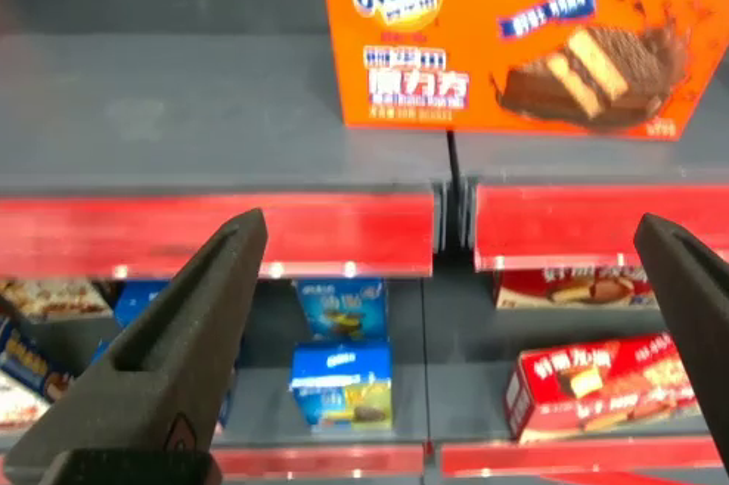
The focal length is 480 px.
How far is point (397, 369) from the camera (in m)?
0.581
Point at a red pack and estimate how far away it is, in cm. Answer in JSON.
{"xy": [588, 388], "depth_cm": 46.8}
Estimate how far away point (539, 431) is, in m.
0.507
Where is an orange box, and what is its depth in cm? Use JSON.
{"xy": [555, 55], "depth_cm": 21.5}
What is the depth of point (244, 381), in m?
0.579
